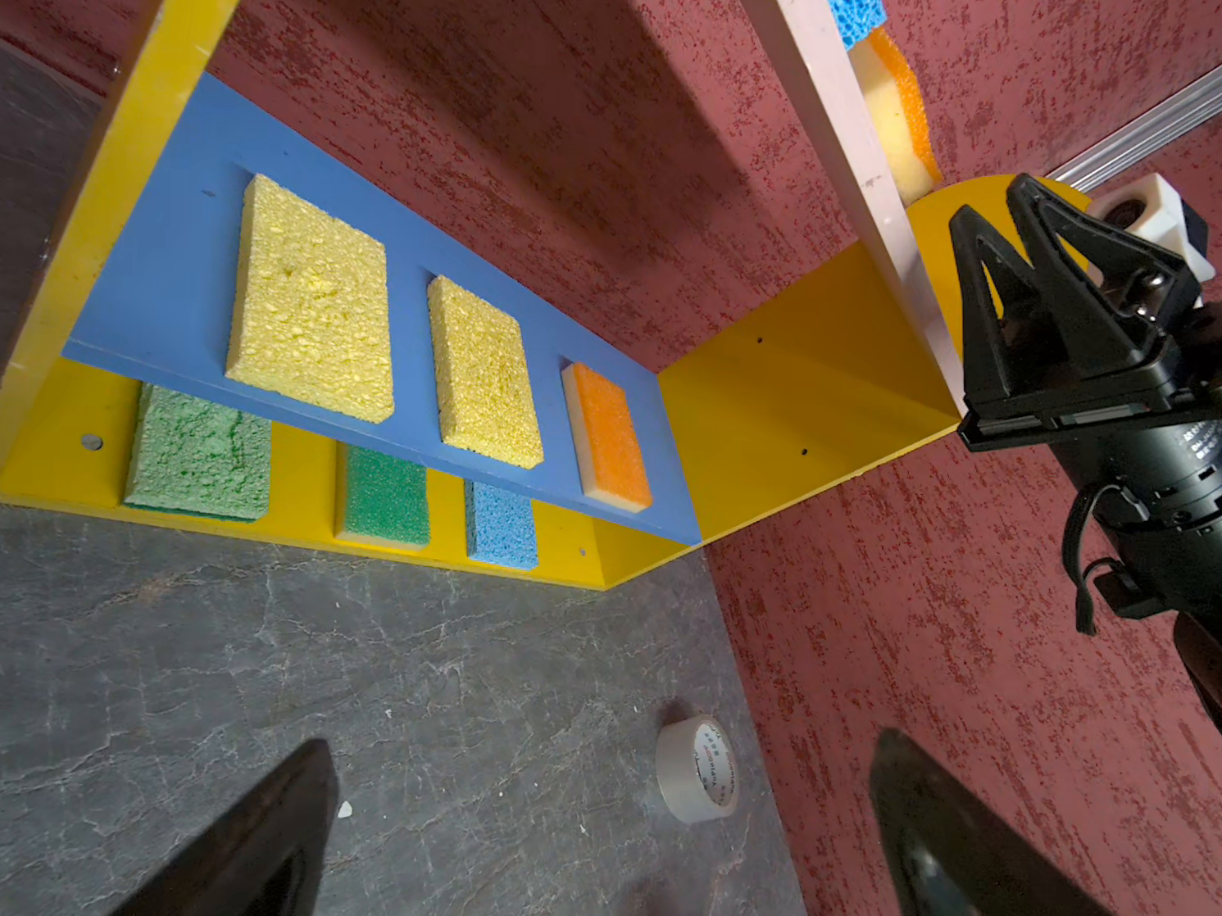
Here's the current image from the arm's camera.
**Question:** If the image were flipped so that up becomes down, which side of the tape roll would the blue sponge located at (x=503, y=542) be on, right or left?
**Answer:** left

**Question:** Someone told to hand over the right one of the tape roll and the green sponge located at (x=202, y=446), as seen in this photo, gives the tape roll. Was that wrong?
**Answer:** no

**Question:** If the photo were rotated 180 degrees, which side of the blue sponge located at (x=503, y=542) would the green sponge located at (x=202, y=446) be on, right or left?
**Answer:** right

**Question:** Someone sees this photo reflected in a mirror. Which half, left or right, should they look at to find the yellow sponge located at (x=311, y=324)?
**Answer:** right

